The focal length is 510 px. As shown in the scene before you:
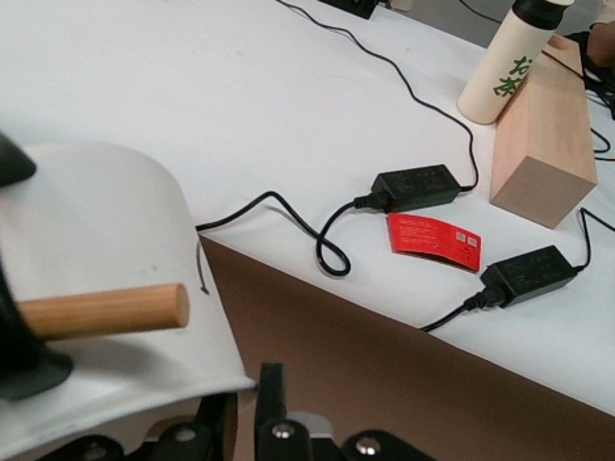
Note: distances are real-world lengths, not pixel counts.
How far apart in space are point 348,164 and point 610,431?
0.400 meters

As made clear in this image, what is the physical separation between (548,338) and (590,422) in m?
0.093

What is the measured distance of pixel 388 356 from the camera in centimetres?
50.0

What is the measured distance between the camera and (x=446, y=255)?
1.972ft

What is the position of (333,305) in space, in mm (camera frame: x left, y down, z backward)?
(-25, 75, -519)

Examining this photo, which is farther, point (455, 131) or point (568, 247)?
point (455, 131)

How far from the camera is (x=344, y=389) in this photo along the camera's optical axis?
46.8 cm

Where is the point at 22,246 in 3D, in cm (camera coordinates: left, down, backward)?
(6.9, 0.4, -12.0)

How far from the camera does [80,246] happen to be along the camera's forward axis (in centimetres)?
12.6

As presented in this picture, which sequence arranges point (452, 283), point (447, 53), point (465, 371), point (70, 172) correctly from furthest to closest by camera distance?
point (447, 53)
point (452, 283)
point (465, 371)
point (70, 172)

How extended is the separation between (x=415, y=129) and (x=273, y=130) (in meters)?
0.224

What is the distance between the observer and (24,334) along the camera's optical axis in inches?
3.95

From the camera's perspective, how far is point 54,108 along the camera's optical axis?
0.598m

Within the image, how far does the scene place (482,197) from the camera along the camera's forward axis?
703 millimetres

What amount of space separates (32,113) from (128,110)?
0.112 metres

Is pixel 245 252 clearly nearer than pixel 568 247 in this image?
Yes

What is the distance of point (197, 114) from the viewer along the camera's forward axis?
657 mm

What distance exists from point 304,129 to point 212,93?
0.450 ft

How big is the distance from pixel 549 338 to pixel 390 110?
386 mm

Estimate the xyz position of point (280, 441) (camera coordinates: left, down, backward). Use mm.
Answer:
(6, 47, -117)

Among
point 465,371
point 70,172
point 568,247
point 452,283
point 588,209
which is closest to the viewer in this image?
point 70,172

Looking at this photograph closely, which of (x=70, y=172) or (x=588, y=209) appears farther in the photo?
(x=588, y=209)

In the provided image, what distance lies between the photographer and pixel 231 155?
2.056 feet
